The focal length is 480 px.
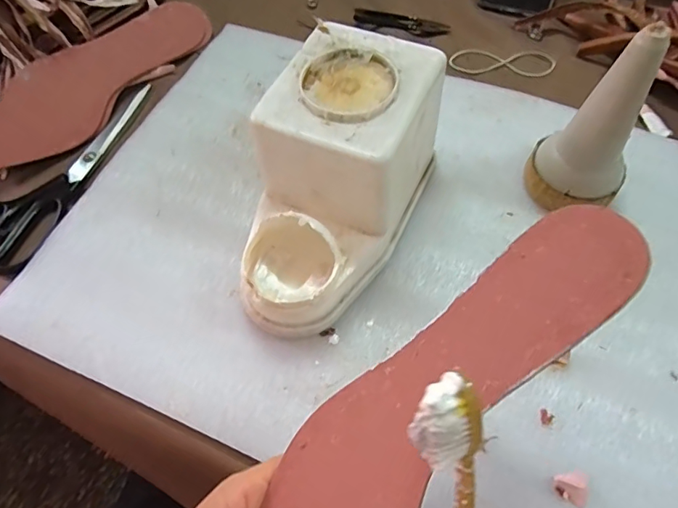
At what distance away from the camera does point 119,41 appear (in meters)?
0.475

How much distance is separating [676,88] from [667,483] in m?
0.348

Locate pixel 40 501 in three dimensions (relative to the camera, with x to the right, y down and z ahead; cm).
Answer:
(-58.2, 48.2, 94.0)

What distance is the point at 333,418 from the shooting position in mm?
243

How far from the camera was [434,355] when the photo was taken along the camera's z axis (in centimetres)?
22.6

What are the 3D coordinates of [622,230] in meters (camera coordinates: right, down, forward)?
(0.115, -0.010, 0.196)

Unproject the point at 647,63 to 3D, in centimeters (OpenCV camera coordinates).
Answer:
(18.4, -11.4, 28.8)

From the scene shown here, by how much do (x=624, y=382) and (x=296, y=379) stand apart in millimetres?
220

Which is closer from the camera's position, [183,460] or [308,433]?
[308,433]

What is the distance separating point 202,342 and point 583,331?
0.830 feet

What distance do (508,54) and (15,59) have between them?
0.470m

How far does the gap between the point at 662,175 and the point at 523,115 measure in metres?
0.123

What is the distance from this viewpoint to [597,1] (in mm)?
475

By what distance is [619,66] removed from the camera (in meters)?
0.300

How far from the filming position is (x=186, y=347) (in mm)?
347

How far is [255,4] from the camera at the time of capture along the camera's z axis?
549 millimetres

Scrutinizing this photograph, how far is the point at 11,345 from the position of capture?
14.05 inches

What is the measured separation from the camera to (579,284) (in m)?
0.199

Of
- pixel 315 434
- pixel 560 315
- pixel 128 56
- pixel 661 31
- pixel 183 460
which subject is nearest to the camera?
pixel 560 315

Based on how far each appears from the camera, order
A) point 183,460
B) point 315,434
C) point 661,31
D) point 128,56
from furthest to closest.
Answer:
point 128,56, point 183,460, point 661,31, point 315,434

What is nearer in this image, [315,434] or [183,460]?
[315,434]

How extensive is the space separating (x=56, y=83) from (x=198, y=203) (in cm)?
18.9

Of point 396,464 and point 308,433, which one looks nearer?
point 396,464
